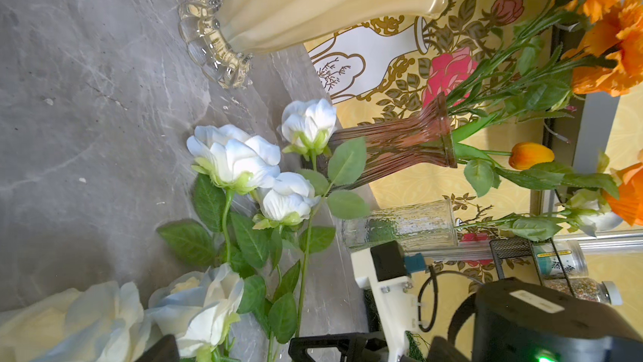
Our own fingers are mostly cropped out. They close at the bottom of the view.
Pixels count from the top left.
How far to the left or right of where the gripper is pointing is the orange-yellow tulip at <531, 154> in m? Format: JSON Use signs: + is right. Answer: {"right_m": 0.295}
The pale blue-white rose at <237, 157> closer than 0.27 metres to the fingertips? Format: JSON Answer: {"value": true}
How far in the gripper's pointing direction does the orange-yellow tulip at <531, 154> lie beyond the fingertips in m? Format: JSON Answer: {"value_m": 0.254}
